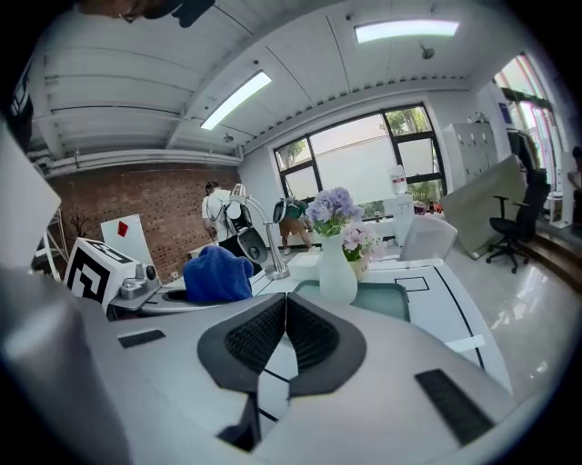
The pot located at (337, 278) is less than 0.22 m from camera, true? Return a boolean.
false
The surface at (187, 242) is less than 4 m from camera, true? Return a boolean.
true
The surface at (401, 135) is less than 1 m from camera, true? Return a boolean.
false
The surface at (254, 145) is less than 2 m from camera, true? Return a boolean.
false
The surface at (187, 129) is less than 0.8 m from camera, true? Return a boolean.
false
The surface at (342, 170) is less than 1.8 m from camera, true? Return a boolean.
false
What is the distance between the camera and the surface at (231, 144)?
~2.99 m
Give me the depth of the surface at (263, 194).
~3.50 m
